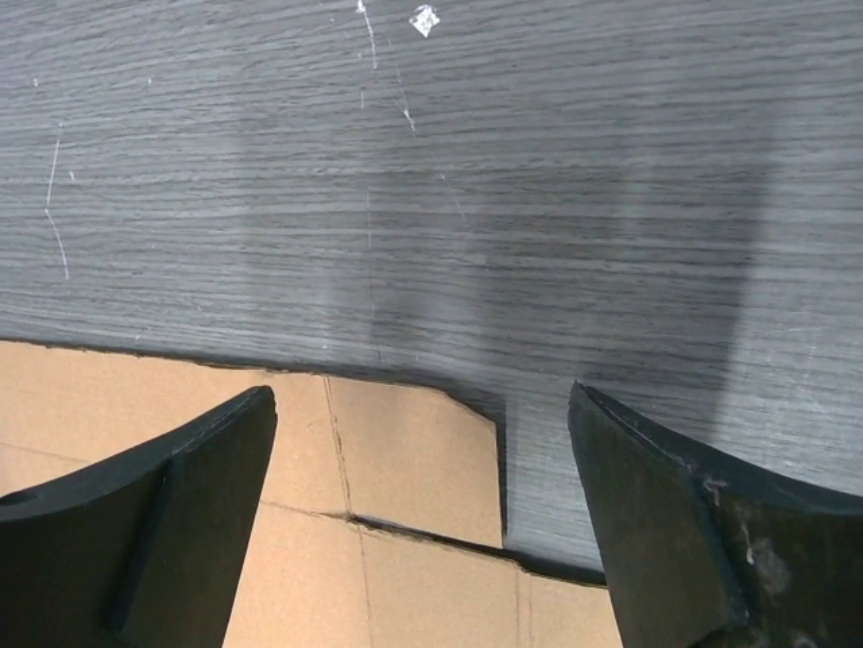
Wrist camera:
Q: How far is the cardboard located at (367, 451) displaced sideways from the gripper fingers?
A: left by 1.8 cm
